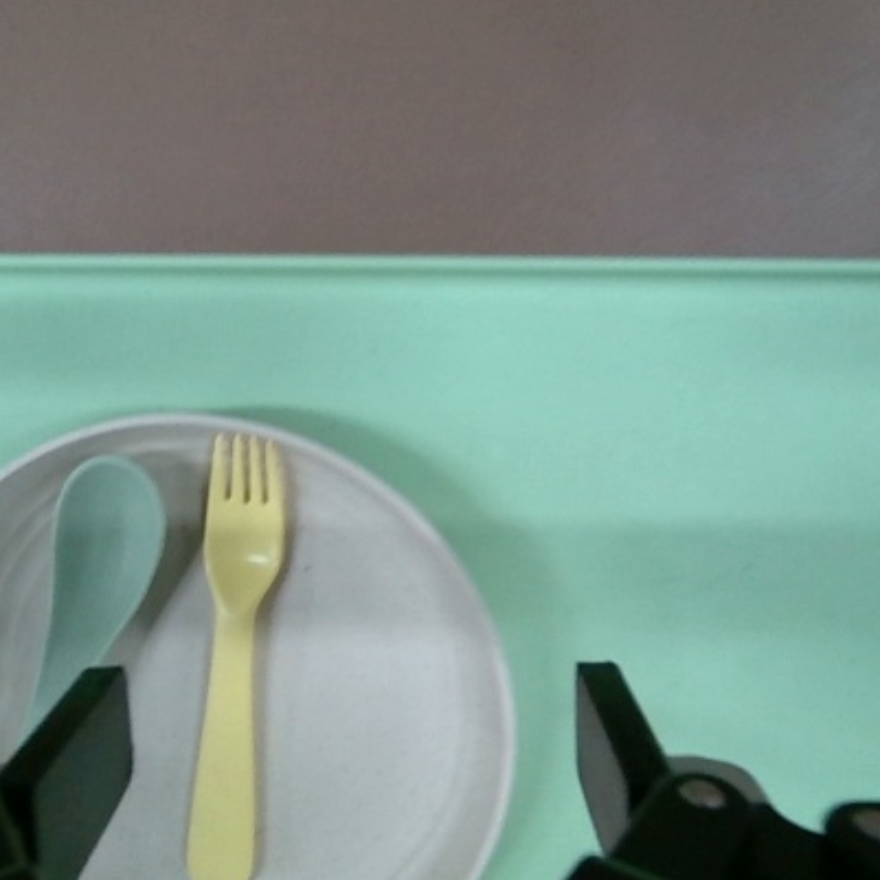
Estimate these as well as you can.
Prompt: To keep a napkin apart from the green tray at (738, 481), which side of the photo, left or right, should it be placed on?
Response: left

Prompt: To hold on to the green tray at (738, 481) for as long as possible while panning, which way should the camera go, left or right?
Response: right

